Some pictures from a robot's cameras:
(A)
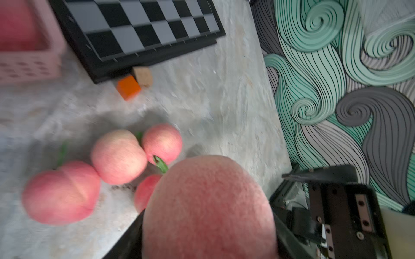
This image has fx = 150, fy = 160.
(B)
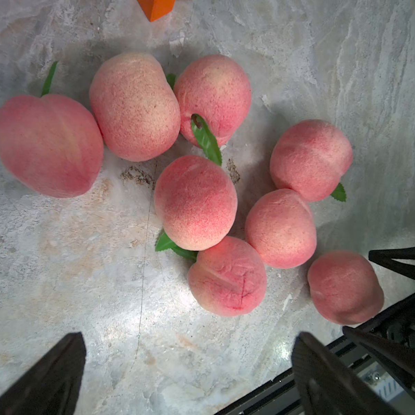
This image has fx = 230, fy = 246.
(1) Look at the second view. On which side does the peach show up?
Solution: Left
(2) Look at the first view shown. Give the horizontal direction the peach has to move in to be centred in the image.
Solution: Right
